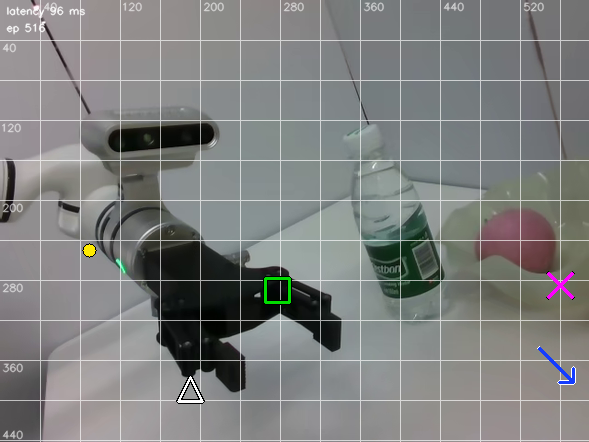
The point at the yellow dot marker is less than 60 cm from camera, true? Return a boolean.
false

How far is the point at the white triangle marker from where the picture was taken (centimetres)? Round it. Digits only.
55

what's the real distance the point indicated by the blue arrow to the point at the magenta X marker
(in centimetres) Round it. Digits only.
7

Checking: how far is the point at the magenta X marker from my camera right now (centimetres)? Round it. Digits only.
41

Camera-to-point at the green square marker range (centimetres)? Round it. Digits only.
34

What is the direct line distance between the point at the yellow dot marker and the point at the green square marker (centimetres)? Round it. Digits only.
55

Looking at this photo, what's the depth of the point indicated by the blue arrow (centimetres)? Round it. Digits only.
37

